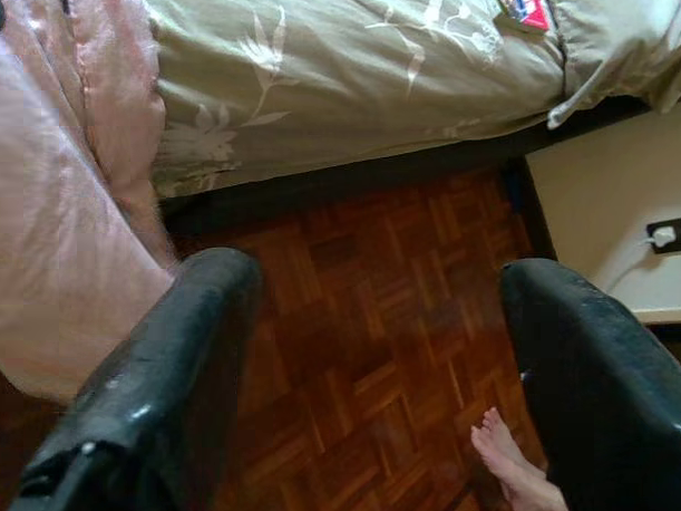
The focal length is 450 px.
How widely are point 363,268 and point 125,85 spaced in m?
0.735

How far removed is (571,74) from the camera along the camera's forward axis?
0.744m

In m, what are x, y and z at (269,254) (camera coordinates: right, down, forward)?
(-0.137, -0.001, 0.841)

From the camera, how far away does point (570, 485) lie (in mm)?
75

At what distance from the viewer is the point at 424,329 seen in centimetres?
110.1

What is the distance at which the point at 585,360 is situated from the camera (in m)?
0.067

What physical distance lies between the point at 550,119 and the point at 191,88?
698 mm

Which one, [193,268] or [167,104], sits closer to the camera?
[193,268]

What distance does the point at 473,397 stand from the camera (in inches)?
46.93

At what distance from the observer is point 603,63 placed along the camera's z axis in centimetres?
71.9

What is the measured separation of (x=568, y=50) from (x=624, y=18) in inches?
4.99

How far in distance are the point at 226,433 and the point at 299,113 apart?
1.329ft

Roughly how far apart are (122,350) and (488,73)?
27.23 inches

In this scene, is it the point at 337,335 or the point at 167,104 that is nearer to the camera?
the point at 167,104

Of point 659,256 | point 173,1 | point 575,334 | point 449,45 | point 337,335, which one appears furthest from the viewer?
point 659,256

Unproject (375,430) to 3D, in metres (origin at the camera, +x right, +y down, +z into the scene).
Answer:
(0.071, 0.368, 0.950)

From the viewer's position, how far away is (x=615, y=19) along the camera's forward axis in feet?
2.361

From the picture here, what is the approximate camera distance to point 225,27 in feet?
1.141

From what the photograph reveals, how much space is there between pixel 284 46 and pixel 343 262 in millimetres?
604

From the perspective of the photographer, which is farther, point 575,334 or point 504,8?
point 504,8

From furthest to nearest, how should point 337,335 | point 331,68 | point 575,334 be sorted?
point 337,335
point 331,68
point 575,334

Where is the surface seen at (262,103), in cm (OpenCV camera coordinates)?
(-7.1, -13.7, 39.9)

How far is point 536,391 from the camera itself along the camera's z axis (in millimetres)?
84
